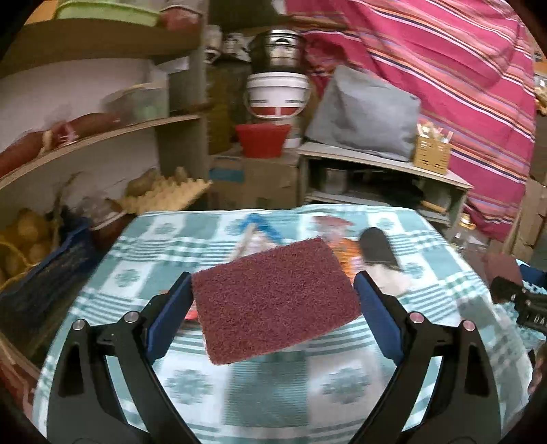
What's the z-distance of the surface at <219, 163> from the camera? Roughly 777 millimetres
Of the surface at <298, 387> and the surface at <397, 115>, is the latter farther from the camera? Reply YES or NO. YES
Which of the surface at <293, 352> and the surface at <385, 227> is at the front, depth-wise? The surface at <293, 352>
